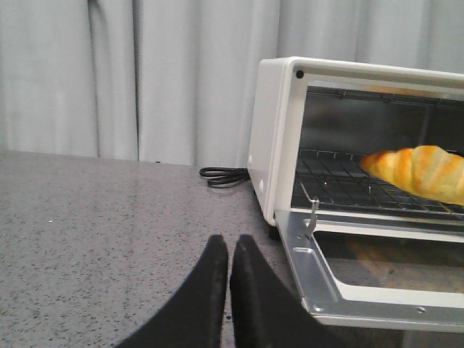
fingertip distance (the golden-brown ridged bread) = 31 centimeters
